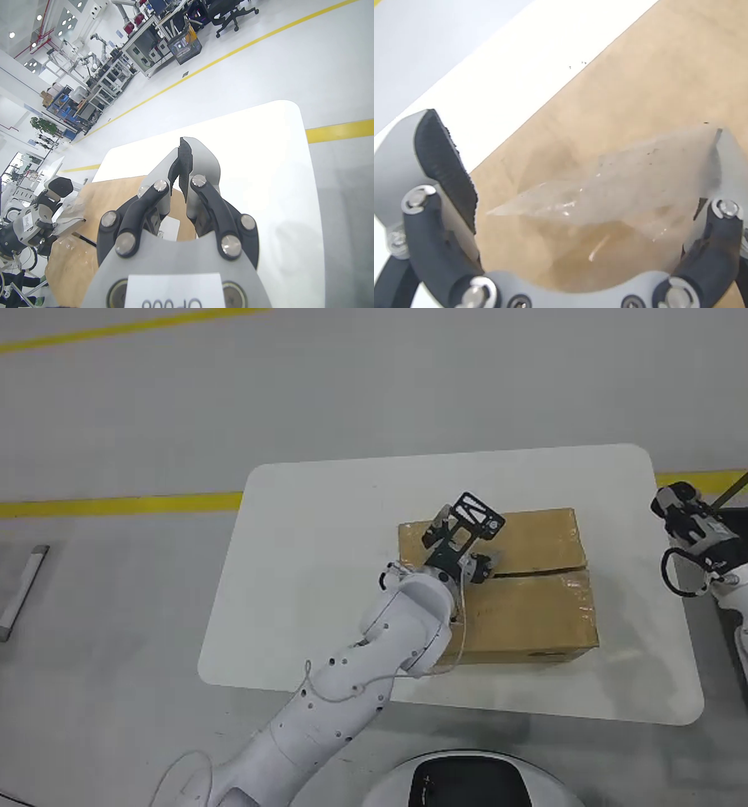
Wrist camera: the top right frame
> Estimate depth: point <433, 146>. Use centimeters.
~9.9cm
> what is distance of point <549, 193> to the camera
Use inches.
~6.3in
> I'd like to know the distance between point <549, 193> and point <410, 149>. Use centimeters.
~8.6cm
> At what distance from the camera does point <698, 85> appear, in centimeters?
~14.2cm
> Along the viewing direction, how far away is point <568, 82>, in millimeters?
~177mm
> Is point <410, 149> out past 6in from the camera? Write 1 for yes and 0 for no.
0
